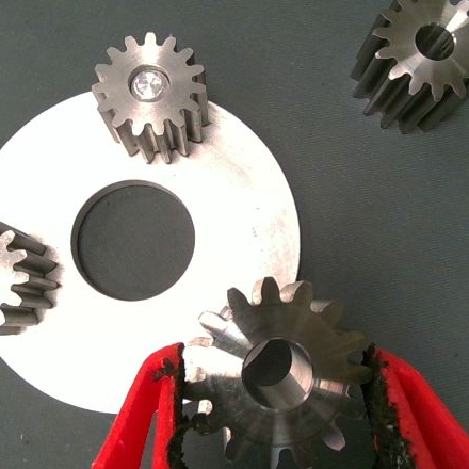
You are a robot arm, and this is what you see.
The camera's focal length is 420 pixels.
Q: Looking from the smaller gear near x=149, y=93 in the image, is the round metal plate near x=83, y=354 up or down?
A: down
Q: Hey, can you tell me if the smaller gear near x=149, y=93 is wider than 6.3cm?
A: no
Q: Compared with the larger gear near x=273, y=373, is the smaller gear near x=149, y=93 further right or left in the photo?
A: left
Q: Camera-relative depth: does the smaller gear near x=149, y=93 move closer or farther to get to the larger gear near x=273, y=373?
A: closer
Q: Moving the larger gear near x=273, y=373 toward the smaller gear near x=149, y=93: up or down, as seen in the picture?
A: up
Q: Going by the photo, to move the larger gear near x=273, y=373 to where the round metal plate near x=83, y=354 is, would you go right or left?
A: left
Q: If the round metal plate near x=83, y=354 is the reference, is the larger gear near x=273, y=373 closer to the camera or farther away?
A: closer
